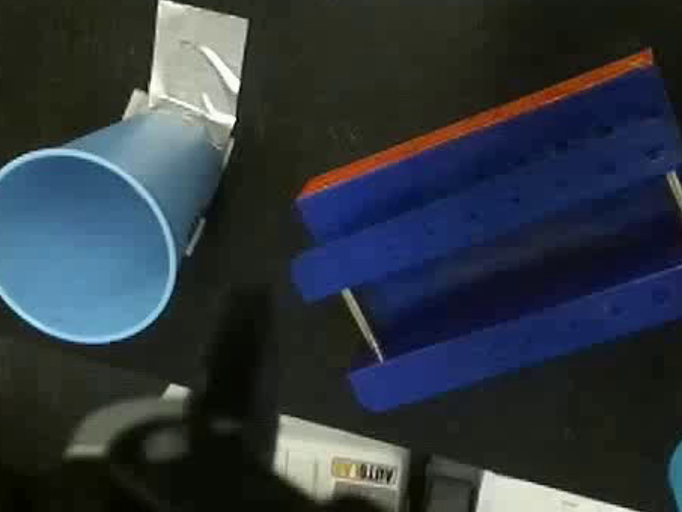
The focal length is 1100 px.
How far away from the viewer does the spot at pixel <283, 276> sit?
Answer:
Approx. 56.5 cm.
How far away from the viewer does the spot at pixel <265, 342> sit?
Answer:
Approx. 13.8 cm.
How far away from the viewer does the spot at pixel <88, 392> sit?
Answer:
Approx. 184.2 cm.
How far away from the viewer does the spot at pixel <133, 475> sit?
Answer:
Approx. 10.9 cm.
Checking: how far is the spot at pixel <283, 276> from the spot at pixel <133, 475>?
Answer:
Approx. 45.6 cm.
